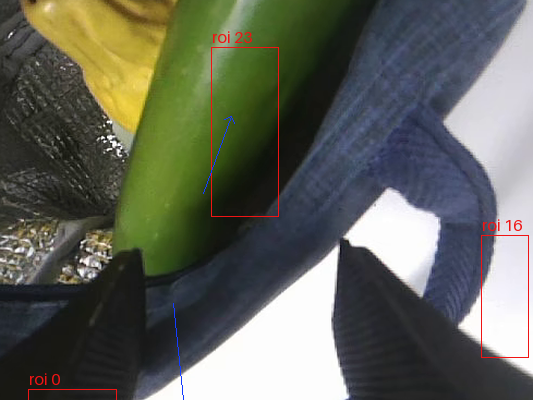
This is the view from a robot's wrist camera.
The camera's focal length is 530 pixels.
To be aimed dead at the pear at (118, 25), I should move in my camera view up.
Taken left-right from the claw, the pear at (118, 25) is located 3 centimeters to the left.
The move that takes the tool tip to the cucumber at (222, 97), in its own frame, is 0 centimeters to the left, 4 centimeters up and 3 centimeters forward.
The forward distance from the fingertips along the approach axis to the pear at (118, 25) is 6 centimeters.
